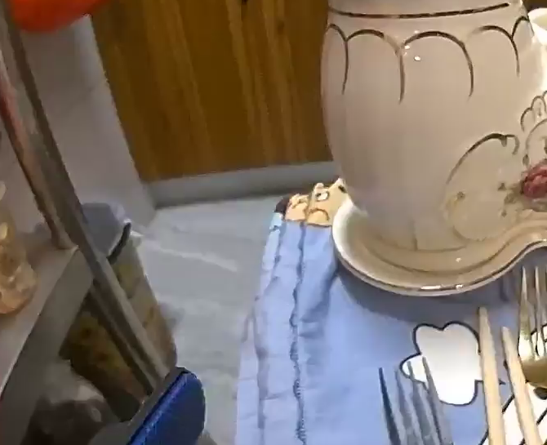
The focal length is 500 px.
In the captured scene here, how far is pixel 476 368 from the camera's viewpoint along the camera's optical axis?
0.194 meters

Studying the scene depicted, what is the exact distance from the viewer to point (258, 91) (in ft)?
3.581

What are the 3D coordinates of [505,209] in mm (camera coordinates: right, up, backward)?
(97, 6, -195)

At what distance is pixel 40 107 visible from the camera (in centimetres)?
37.4

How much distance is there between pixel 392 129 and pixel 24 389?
1.039 ft

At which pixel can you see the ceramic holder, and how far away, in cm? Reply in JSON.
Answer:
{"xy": [489, 115], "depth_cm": 16.3}

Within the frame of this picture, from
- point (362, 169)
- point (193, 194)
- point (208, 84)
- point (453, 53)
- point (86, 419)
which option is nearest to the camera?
point (453, 53)

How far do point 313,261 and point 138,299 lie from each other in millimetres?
599

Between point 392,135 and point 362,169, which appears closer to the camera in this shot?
point 392,135

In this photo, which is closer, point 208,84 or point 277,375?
point 277,375

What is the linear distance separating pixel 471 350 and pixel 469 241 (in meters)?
0.048

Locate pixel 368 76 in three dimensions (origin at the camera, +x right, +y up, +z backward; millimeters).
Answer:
(32, 52, -171)

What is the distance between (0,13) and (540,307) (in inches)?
15.93

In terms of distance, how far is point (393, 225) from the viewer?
0.209 metres

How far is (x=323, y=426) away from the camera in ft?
0.613

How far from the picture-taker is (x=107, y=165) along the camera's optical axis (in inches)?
44.43

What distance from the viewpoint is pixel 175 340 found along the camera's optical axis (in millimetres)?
961

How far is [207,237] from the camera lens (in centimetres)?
120.3
